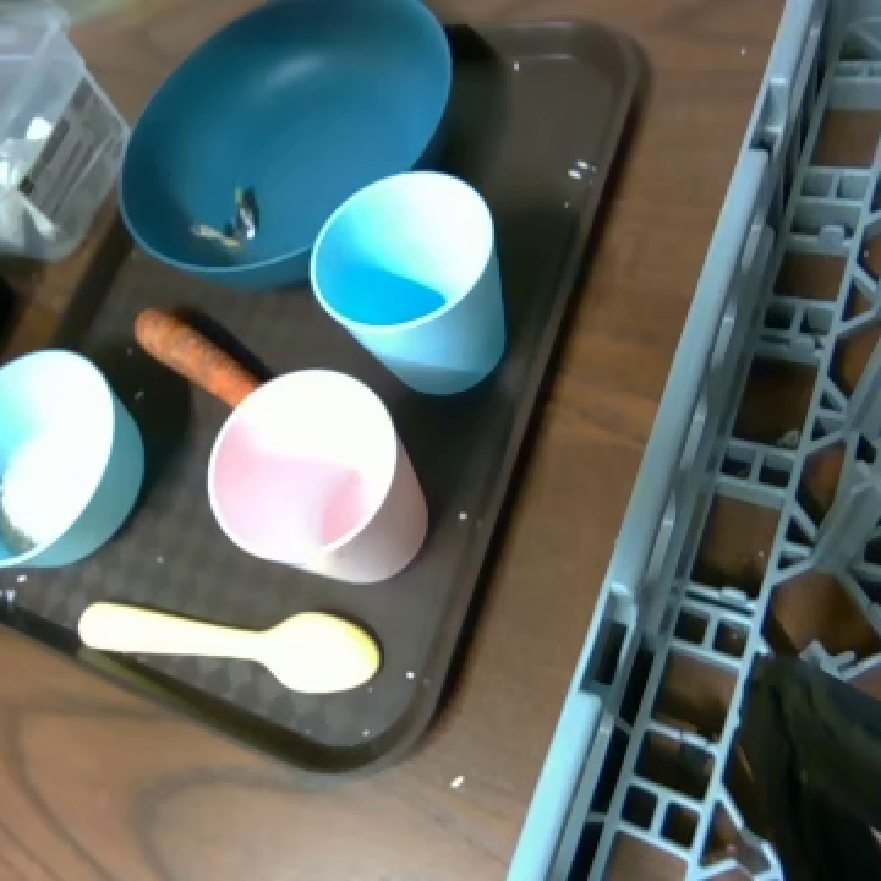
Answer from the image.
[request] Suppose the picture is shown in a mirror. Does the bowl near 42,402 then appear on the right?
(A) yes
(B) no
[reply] (A)
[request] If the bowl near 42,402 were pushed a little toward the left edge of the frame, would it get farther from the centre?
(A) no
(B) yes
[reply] (B)
